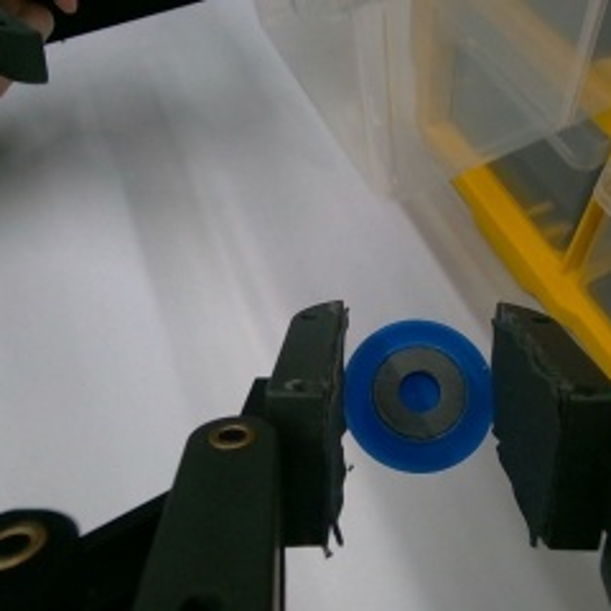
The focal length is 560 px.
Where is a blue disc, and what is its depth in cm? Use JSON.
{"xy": [418, 375], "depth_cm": 8.8}
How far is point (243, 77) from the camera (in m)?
0.394
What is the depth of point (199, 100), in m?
0.385
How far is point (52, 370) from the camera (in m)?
0.282
